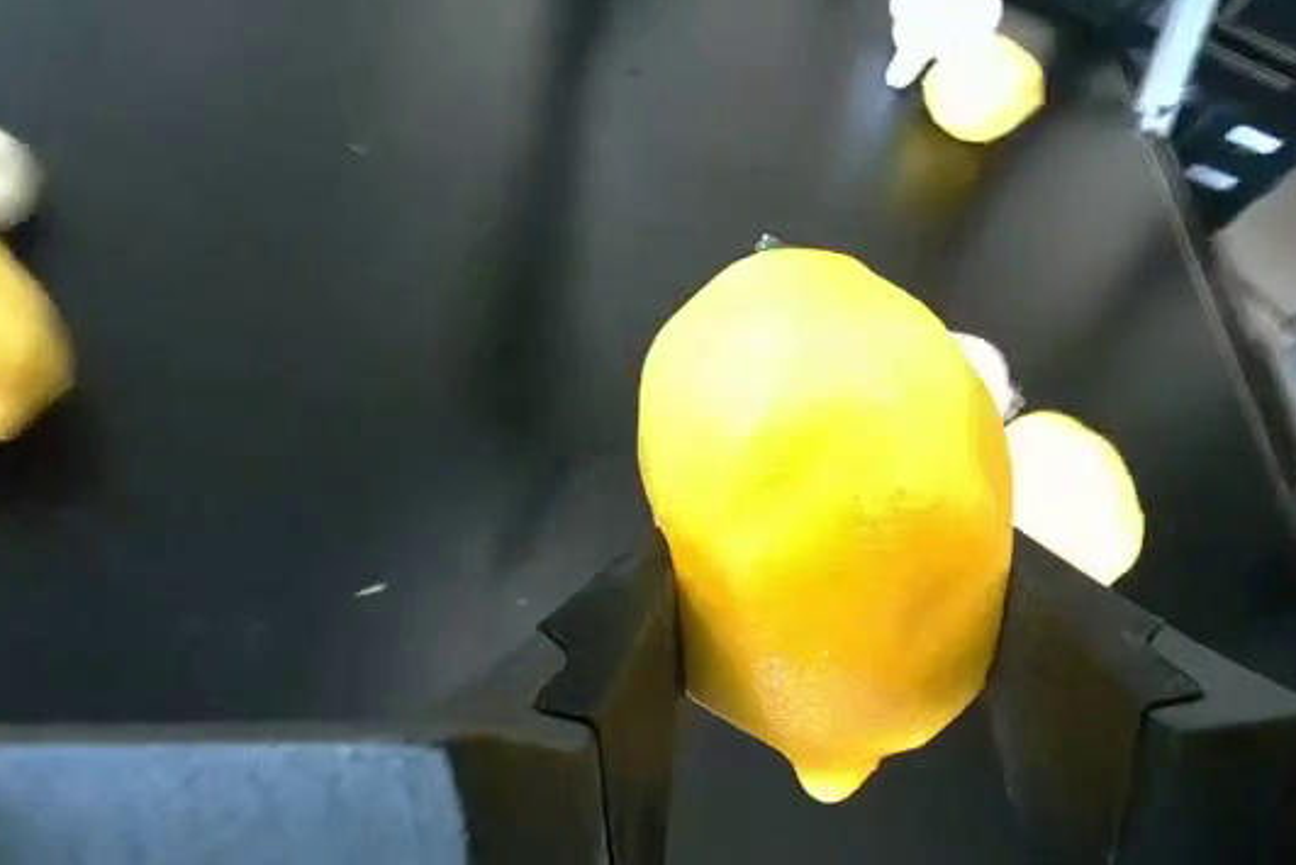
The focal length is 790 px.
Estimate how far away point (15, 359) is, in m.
0.171
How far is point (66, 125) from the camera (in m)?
0.236
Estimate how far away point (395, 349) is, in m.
0.241
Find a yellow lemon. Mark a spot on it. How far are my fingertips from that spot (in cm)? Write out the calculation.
Where the fingertips would meet: at (828, 572), depth: about 11.0 cm
Yellow lemon: at (827, 515), depth: about 8.6 cm
Ahead = object depth - fingertip depth = 8.6 - 11.0 = -2.4 cm
Right of the fingertips: about -0.2 cm
Down from the fingertips: about -1.0 cm
Straight-line distance = sqrt(ahead^2 + right^2 + down^2) = sqrt((-2.4)^2 + (-0.2)^2 + (-1.0)^2) = 2.6 cm
